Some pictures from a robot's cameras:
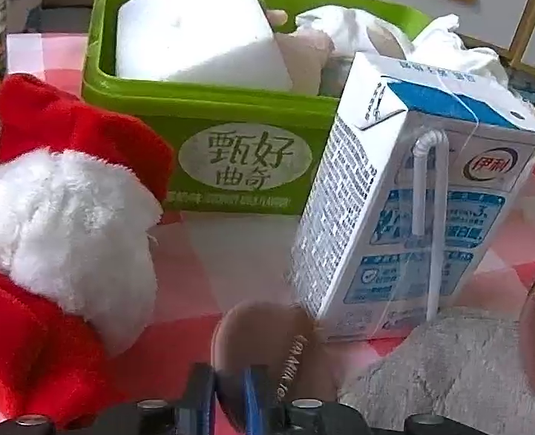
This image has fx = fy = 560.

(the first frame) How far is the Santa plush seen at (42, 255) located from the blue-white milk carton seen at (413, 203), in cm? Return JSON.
{"estimate_cm": 11.4}

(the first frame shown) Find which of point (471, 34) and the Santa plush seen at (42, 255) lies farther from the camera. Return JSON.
{"estimate": "point (471, 34)"}

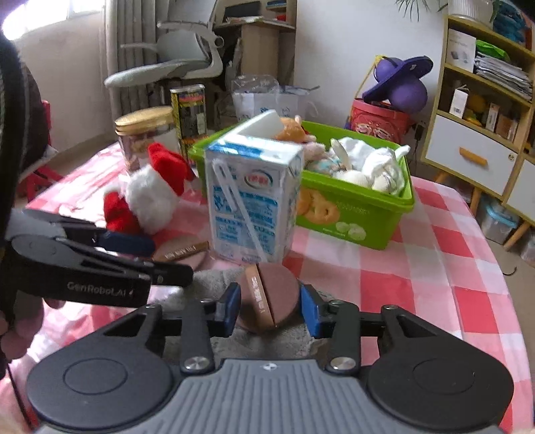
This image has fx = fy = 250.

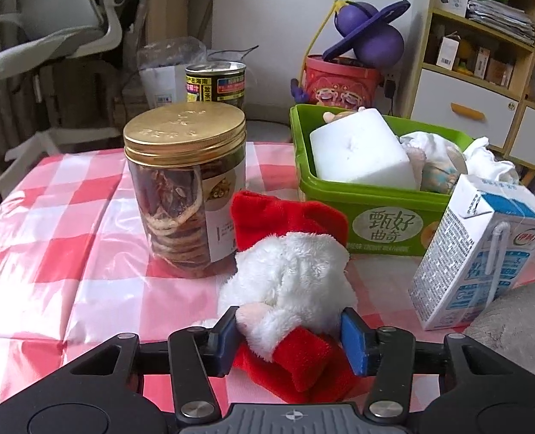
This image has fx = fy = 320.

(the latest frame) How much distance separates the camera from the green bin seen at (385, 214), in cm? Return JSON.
{"estimate_cm": 22.7}

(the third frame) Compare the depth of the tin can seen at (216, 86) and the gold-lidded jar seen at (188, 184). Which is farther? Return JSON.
{"estimate": "tin can"}

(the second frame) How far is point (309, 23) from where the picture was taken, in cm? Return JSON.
{"estimate_cm": 95.7}

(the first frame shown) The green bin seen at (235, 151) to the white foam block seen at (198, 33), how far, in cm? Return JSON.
{"estimate_cm": 5.3}

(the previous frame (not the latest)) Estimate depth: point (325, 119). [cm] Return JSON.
{"estimate_cm": 123.0}

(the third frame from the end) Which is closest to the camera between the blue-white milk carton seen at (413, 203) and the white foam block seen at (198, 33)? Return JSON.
{"estimate": "blue-white milk carton"}

